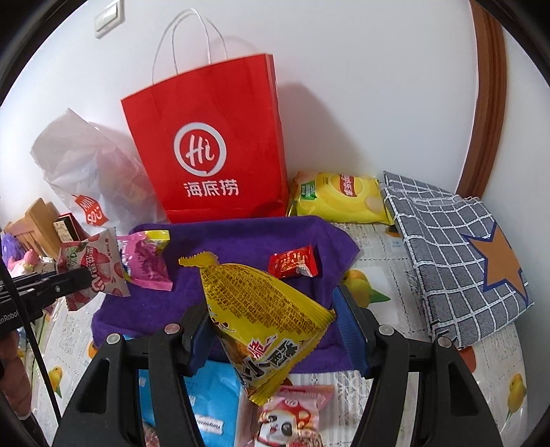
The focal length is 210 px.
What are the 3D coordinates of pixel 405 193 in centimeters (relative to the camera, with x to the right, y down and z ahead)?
(22.4, -7.1, 32.6)

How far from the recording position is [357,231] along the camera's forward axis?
1.109 ft

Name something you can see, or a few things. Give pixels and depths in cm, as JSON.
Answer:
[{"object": "puffy yellow snack bag", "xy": [268, 309], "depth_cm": 8.7}]

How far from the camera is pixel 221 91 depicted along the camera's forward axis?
206mm

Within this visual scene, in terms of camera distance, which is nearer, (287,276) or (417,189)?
(287,276)

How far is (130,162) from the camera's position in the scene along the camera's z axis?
1.051 feet

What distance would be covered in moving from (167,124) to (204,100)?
6.9 centimetres

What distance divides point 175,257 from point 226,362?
0.220 m

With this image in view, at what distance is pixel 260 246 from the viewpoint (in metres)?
0.329

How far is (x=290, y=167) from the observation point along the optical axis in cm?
40.9

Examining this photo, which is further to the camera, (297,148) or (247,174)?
(297,148)

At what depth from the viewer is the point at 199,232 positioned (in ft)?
1.118

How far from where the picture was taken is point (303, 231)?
0.318 metres

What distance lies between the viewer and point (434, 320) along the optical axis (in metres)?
0.183

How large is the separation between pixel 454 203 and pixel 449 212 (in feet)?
0.128

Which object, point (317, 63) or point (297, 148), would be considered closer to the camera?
point (317, 63)

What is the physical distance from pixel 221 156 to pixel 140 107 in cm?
15.0

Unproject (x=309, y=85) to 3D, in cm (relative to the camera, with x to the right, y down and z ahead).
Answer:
(5.3, -25.5, 29.7)
